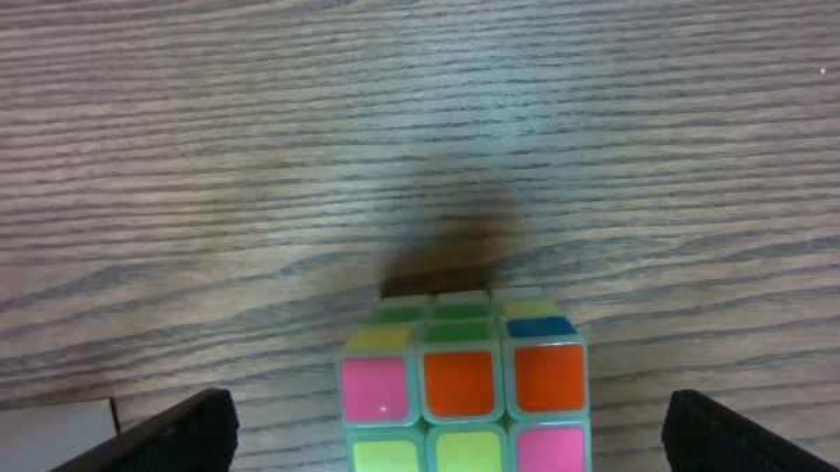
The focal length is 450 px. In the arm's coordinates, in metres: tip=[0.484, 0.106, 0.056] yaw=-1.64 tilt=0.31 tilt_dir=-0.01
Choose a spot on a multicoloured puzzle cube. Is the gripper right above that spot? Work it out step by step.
Multicoloured puzzle cube: at (463, 369)
Spot straight below the gripper: (442, 404)
Gap right in the picture ≈ 0.004 m
Gap up in the picture ≈ 0.008 m
Picture right, in the arm's axes = (cos(yaw), sin(yaw)) = (cos(-1.64), sin(-1.64)) = (-0.069, -0.998)
Picture up, in the arm's axes = (-sin(yaw), cos(yaw)) = (0.998, -0.069)
Move = gap right × picture right + gap up × picture up = 0.004 × (-0.069, -0.998) + 0.008 × (0.998, -0.069) = (0.008, -0.005) m
Goal = tip + move = (0.484, 0.106) + (0.008, -0.005) = (0.492, 0.101) m
Distance to move = √(0.008² + (-0.005)²) = 0.009 m
Lined up (within 0.02 m)? 0.009 < 0.02, so yes
